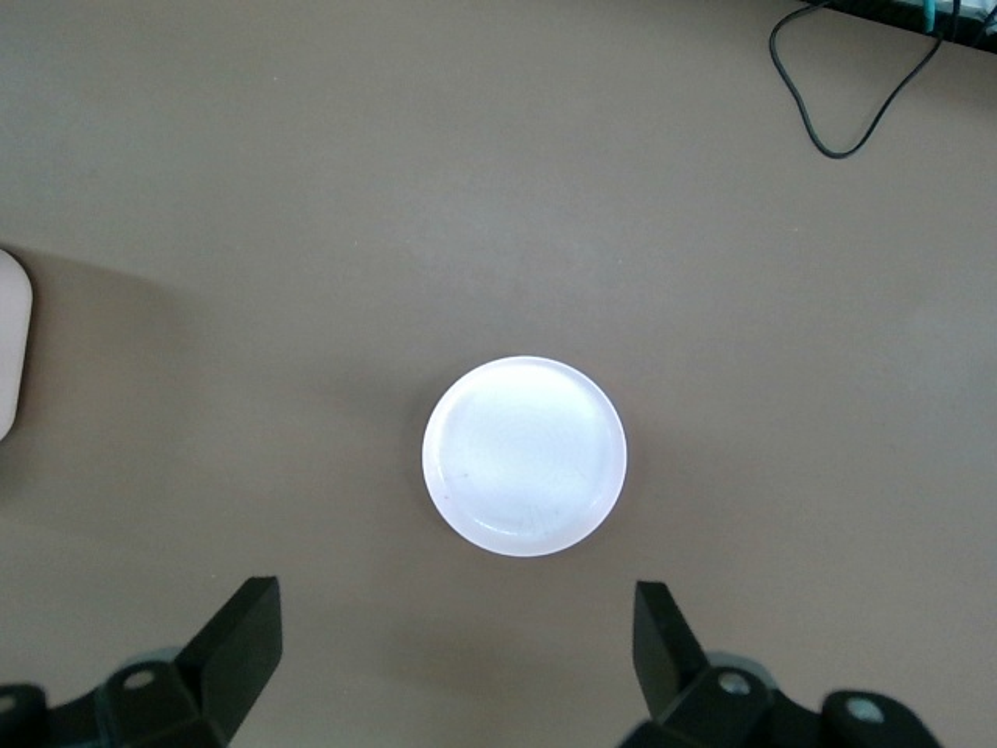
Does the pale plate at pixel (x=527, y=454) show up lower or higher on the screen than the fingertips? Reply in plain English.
The pale plate at pixel (x=527, y=454) is higher in the image.
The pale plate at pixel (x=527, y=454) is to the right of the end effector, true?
Yes
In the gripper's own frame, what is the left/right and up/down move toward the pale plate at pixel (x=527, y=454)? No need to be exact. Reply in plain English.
To line the gripper up with the pale plate at pixel (x=527, y=454) in its own frame, it should move 4cm to the right and 6cm down.
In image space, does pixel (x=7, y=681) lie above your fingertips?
No.
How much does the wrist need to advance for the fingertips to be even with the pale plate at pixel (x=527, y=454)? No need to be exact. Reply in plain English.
Counting only the direction the gripper points, the pale plate at pixel (x=527, y=454) is ahead of the jaw tips by 39cm.
